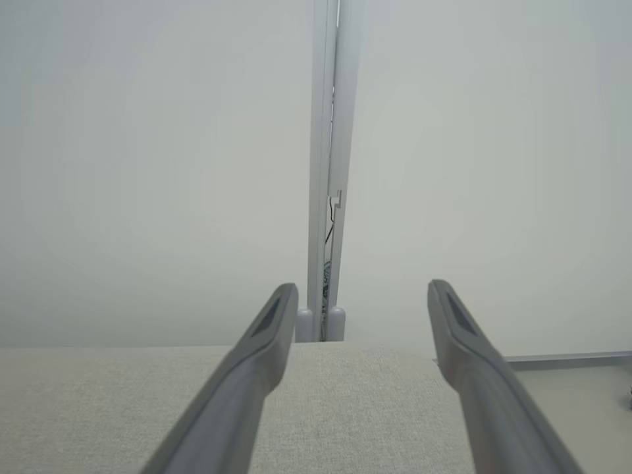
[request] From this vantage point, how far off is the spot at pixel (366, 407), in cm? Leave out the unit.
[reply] 32.3
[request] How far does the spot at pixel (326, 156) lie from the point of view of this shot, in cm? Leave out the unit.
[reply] 51.3
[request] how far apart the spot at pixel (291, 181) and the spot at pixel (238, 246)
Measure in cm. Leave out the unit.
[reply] 14.4
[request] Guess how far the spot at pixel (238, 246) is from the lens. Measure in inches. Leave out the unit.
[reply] 22.4
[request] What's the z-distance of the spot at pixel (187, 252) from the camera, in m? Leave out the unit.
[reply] 0.570
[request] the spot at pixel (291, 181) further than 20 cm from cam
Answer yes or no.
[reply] Yes
